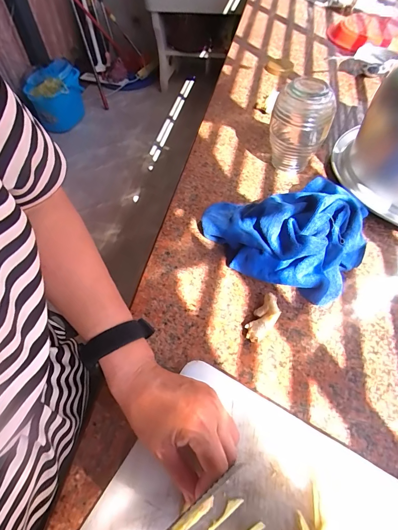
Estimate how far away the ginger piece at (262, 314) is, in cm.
40.5
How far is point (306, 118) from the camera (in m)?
0.521
